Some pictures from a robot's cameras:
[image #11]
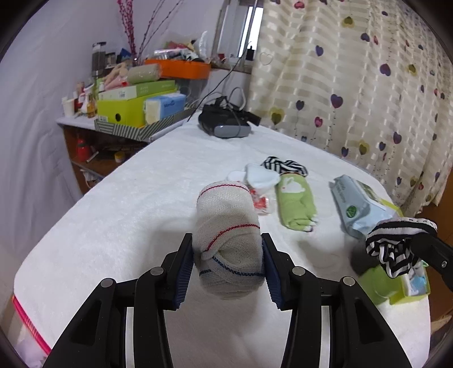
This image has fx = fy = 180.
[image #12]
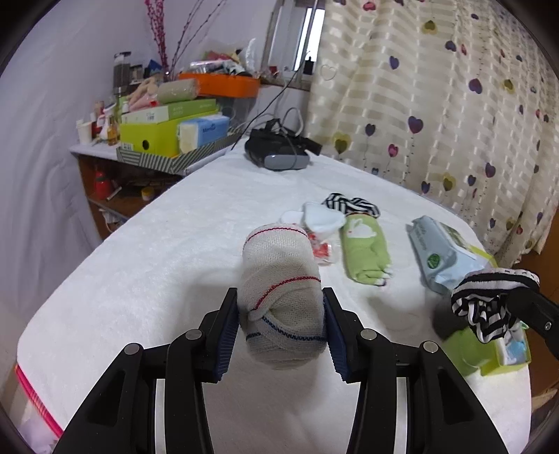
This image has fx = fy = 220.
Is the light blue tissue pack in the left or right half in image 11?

right

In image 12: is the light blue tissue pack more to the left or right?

right

